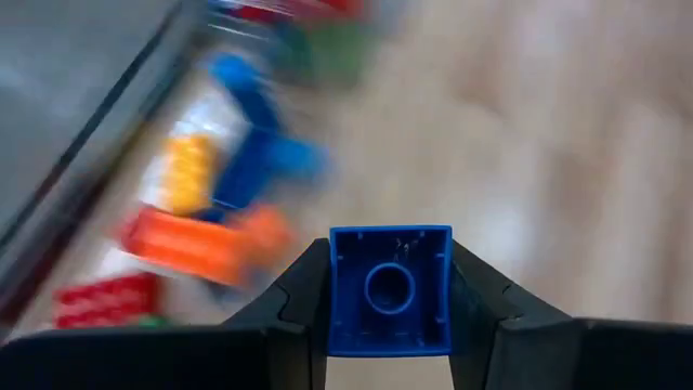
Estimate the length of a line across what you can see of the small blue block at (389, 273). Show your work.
Actual size ≈ 3.2 cm
Edge pixels: (389, 357), (390, 227)
Size in the image = √((390 - 389)² + (357 - 227)²) = 130 px
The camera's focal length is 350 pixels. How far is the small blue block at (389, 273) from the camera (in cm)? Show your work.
Distance = focal length × actual size / size in the image = 350 × 3.2 / 130 = 8.6 cm
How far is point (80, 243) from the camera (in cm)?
28.2
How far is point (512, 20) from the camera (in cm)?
28.7
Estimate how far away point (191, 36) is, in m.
0.349
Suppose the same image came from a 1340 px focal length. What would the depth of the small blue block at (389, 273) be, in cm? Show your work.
Distance = focal length × actual size / size in the image = 1340 × 3.2 / 130 = 33.0 cm
